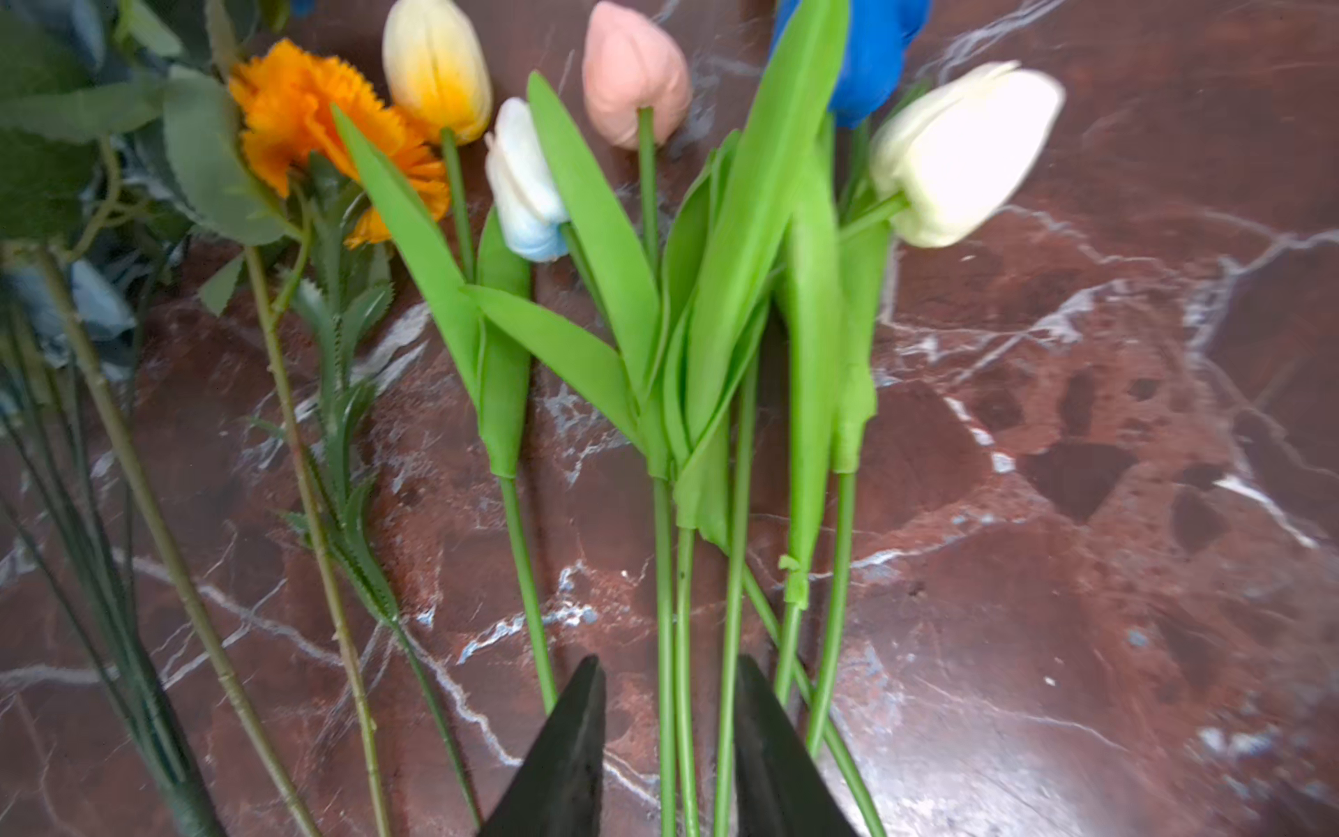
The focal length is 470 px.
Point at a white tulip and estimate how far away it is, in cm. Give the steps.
Position in the image: (955, 151)
Opposite edges: (927, 92), (1008, 197)
Apparent span = sqrt((1008 - 927)^2 + (197 - 92)^2) = 133 px
Real span: about 3.4 cm
Depth = focal length * real span / apparent span = 470 * 3.4 / 133 = 12.0 cm
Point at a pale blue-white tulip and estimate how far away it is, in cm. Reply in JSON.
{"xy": [525, 189], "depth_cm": 14.6}
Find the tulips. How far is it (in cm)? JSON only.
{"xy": [734, 289], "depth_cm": 11.8}
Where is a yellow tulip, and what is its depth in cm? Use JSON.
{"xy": [435, 64], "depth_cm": 15.8}
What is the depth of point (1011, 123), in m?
0.120
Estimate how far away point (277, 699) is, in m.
0.184
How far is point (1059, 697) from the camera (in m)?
0.141
